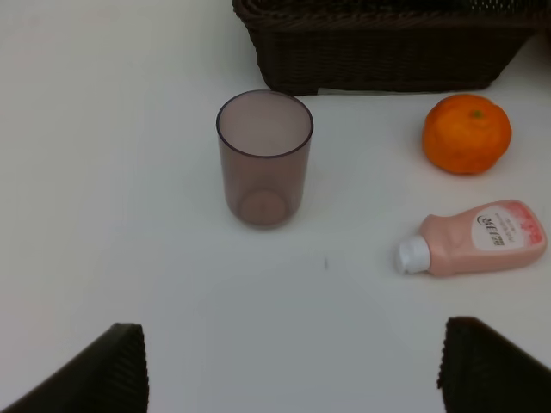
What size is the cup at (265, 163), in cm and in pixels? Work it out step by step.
Actual size ≈ 11.2 cm
Edges: (265, 89), (265, 228)
Size in pixels = 228 - 89 = 139 px
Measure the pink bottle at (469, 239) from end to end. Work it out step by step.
Actual size ≈ 11.4 cm
Edges: (397, 248), (543, 230)
Size in pixels = sqrt((543 - 397)^2 + (248 - 230)^2) = 147 px
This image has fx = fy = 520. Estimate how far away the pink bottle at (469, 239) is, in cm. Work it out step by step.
Depth = focal length * actual size / size in pixels = 520 * 11.4 / 147 = 40.3 cm
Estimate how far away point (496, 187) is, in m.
0.474
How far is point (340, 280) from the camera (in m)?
0.415
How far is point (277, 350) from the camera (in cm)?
38.1
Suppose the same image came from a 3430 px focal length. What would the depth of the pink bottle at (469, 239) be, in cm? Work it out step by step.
Depth = focal length * actual size / size in pixels = 3430 * 11.4 / 147 = 266.0 cm
